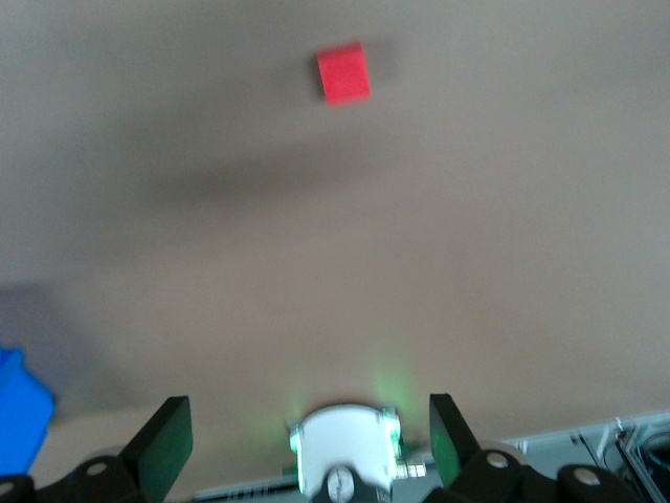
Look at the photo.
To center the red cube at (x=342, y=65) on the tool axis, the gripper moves 1.6 cm right and 18.5 cm up.
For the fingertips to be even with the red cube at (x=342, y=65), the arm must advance 16.6 cm.
